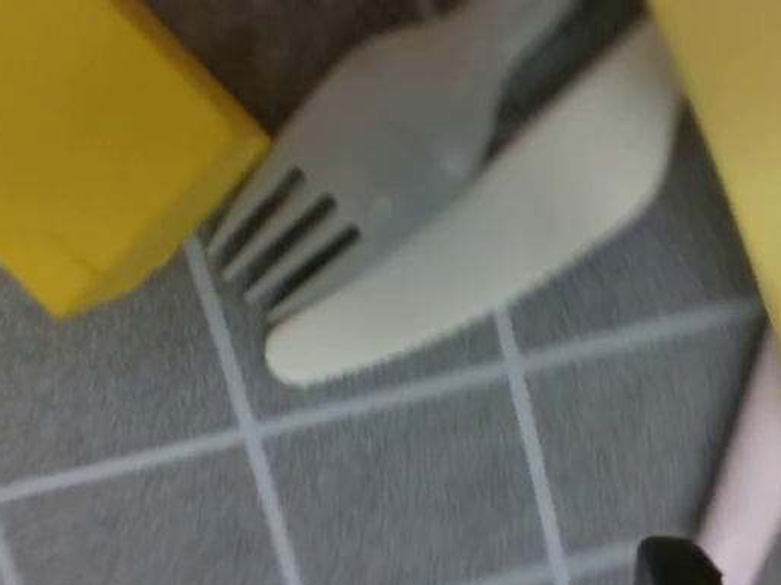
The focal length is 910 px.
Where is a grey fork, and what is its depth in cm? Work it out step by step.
Position in the image: (386, 142)
Opposite edges: (328, 76), (458, 193)
Apparent size = √((458 - 328)² + (193 - 76)²) = 175 px
Actual size ≈ 2.8 cm
Distance = focal length · actual size / apparent size = 910 · 2.8 / 175 = 14.6 cm
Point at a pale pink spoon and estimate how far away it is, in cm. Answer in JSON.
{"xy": [763, 464], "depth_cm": 17.4}
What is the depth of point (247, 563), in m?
0.17
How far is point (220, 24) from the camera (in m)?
0.16
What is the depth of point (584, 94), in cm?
15.4
